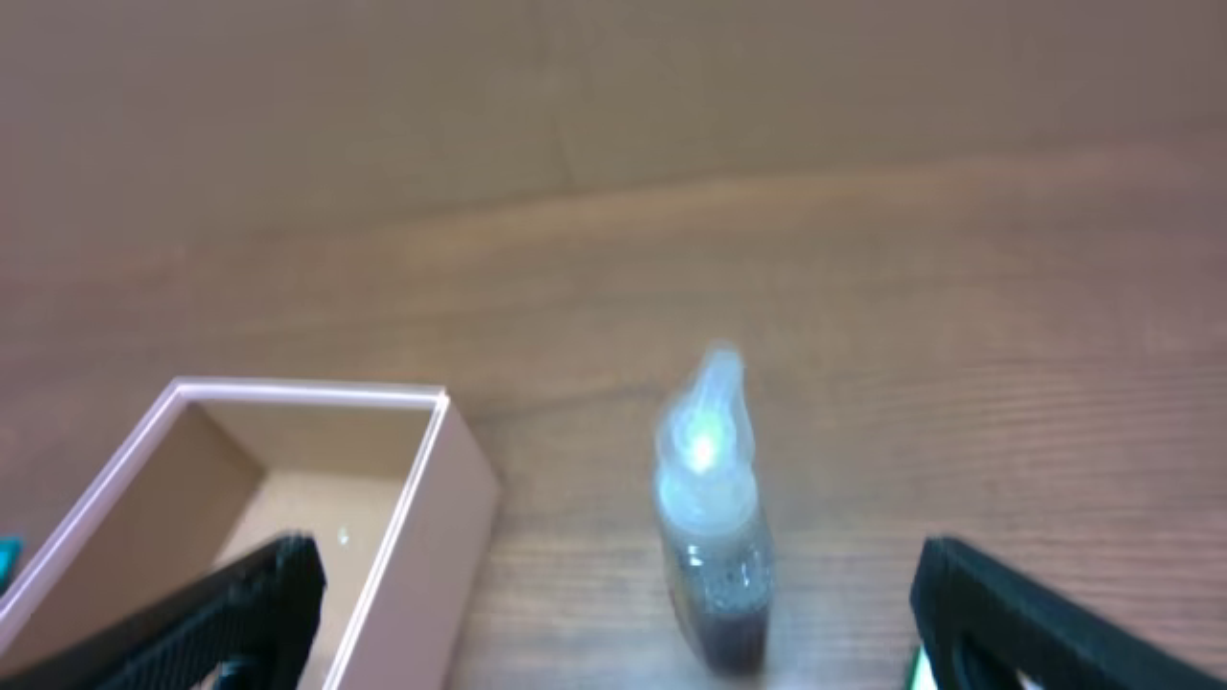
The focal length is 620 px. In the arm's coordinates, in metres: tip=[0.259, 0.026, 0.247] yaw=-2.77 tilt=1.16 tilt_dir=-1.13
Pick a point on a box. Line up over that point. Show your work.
Box: at (254, 459)
Going straight down, the gripper lands: below the image
Error right in the image ≈ -0.288 m
Error up in the image ≈ 0.189 m
Image right, in the arm's axes = (cos(yaw), sin(yaw)) = (cos(-2.77), sin(-2.77)) = (-0.932, -0.363)
Image up, in the arm's axes = (-sin(yaw), cos(yaw)) = (0.363, -0.932)
Move = error right * image right + error up * image up = -0.288 * (-0.932, -0.363) + 0.189 * (0.363, -0.932) = (0.337, -0.072) m
Goal = tip + move = (0.259, 0.026) + (0.337, -0.072) = (0.596, -0.046) m
Distance to move = sqrt(0.337^2 + (-0.072)^2) = 0.345 m
Lined up already (within 0.02 m)? 0.345 >= 0.02, so no
